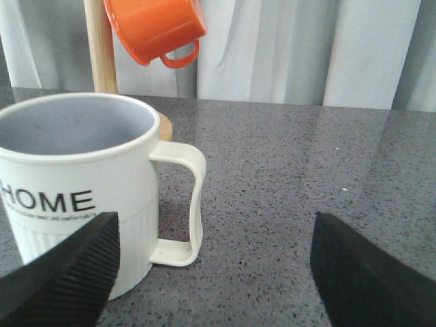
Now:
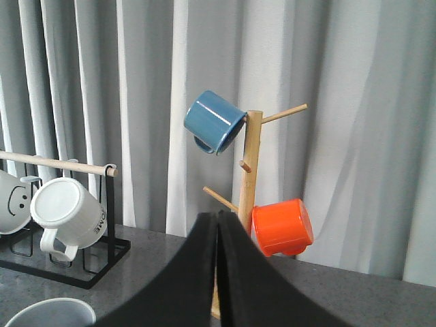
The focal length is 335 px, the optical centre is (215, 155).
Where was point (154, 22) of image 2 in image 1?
out of view
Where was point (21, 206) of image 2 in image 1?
out of view
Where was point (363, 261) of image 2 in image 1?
[278, 87]
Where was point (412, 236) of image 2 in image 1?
[336, 46]
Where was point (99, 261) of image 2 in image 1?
out of view
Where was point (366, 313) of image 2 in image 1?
[283, 136]
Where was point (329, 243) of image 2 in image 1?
[236, 68]
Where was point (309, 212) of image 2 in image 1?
[208, 25]
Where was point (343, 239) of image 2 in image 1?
[253, 59]
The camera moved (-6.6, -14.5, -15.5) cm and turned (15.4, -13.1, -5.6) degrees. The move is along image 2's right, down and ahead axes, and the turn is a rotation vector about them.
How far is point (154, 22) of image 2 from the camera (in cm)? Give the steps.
In image 1: out of view, so can't triangulate
Depth ≈ 63.6 cm
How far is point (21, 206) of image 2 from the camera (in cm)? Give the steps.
In image 1: out of view, so can't triangulate
Depth ≈ 56.7 cm
